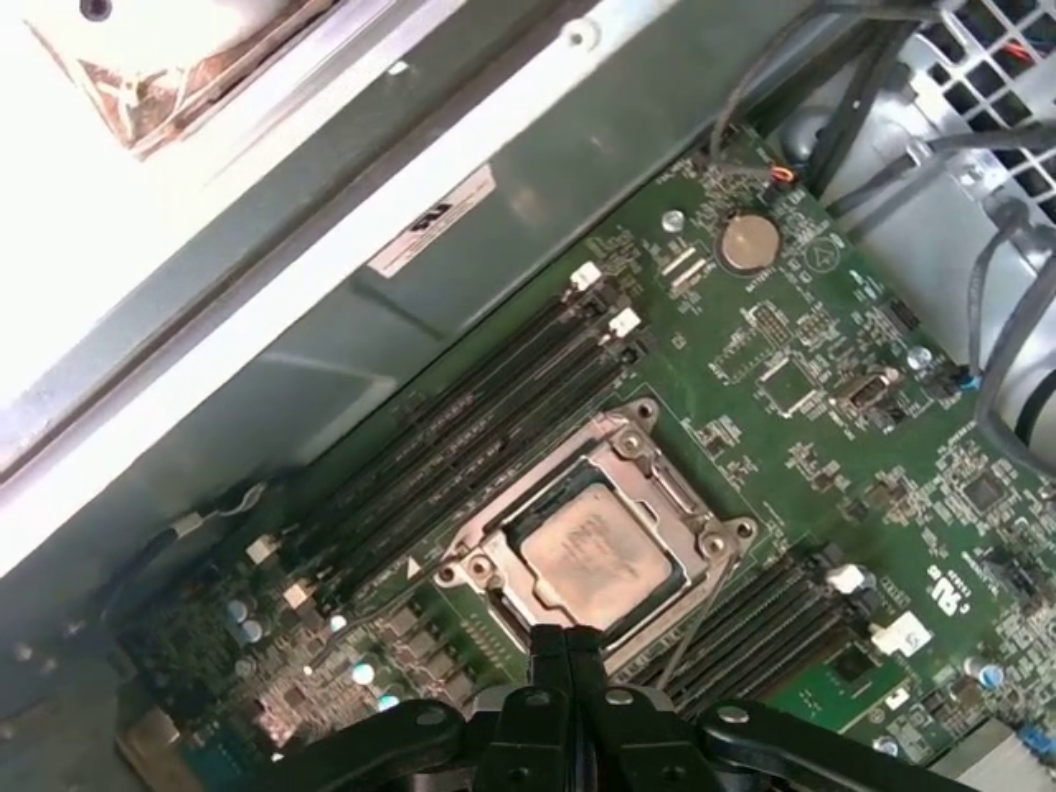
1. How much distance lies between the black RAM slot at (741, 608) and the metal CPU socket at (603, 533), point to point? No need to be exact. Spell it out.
Fifty-seven millimetres.
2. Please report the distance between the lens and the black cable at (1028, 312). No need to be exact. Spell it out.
One hundred eighty-two millimetres.
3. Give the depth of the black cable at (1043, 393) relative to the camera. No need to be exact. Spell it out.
Two hundred thirty-five millimetres.
